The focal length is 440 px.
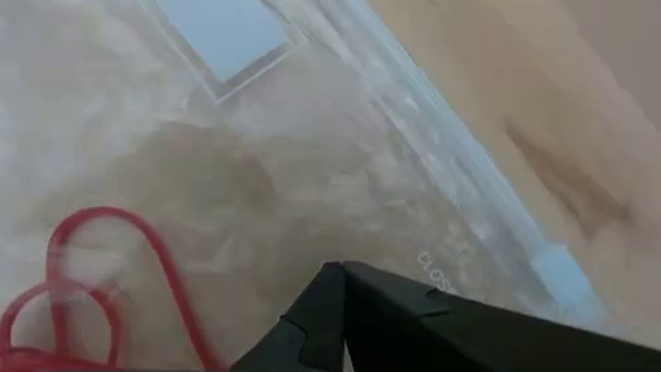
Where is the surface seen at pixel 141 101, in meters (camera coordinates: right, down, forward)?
(-0.046, -0.021, 0.104)

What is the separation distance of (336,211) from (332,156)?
0.014 metres

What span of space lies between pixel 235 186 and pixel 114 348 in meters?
0.048

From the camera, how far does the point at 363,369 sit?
0.075m

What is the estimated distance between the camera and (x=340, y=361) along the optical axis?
0.064 metres

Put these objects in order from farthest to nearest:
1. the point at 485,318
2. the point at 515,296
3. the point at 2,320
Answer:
1. the point at 515,296
2. the point at 2,320
3. the point at 485,318

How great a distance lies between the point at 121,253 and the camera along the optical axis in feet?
0.325

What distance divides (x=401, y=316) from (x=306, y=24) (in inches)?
3.03

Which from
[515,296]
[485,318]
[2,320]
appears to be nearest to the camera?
[485,318]

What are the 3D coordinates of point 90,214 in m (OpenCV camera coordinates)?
(-0.057, 0.007, 0.099)

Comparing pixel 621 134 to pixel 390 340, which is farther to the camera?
pixel 621 134

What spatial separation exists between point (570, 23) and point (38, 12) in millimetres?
137

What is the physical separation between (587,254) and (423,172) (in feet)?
0.160

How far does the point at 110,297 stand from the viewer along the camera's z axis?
9.8cm

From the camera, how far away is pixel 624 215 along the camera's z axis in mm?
120

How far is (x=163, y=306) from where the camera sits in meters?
0.100

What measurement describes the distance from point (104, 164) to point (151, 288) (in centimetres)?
3.2

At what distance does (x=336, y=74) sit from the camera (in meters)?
0.112

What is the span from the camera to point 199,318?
0.101 metres

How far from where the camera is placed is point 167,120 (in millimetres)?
105

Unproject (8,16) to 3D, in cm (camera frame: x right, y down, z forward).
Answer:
(-7.8, -4.1, 10.1)

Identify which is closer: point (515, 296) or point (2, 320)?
point (2, 320)

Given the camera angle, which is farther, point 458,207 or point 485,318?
point 458,207
